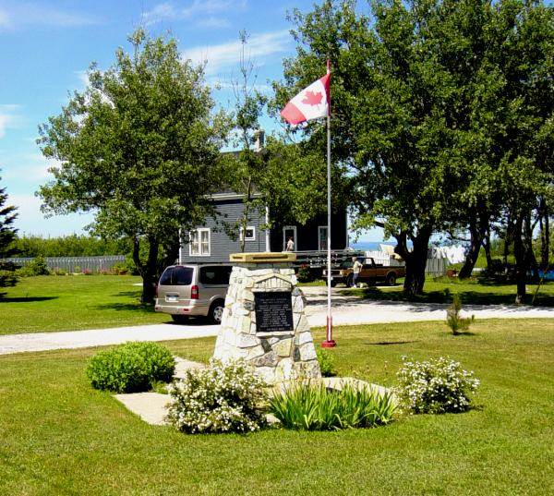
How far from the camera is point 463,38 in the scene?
24922 mm

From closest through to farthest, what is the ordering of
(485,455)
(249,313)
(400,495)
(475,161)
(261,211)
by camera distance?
(400,495) → (485,455) → (249,313) → (475,161) → (261,211)

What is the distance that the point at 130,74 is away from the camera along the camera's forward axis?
26.5 meters

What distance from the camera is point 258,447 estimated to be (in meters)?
7.59

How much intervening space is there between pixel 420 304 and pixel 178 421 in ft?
69.7

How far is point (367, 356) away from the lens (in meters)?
14.0

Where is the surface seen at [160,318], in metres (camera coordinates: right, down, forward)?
(-4.01, 2.41, 23.50)

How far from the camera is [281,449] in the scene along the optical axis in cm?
752

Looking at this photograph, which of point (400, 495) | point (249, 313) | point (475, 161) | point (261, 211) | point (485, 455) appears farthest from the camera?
point (261, 211)

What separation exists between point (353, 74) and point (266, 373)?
1825cm

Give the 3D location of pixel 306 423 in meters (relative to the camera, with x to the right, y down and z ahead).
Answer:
(0.36, 2.14, 8.36)

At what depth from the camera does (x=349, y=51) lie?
26.5 m

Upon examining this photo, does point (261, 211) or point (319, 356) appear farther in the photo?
point (261, 211)

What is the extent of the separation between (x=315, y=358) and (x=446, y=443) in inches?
136

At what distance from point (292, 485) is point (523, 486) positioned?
7.11 feet

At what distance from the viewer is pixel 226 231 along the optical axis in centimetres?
3116

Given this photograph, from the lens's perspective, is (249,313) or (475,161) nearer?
(249,313)

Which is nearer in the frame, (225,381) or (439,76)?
(225,381)

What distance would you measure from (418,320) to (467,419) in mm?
13233

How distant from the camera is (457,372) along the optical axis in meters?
9.49

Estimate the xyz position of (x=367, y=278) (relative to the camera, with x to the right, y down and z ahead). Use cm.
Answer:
(520, 176, 3950)

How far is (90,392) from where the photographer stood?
10.6 meters

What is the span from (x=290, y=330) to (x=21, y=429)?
422 centimetres
